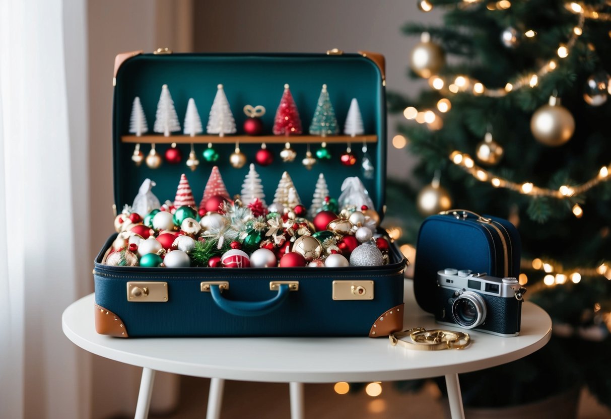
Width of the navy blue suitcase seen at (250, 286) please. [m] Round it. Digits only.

0.4

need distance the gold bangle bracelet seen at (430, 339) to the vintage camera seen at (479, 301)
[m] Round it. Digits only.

0.1

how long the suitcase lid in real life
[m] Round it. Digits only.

0.5

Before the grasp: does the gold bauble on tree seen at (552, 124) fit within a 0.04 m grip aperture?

No

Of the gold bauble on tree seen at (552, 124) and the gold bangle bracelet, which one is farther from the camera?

gold bauble on tree

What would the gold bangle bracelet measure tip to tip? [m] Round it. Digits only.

0.1

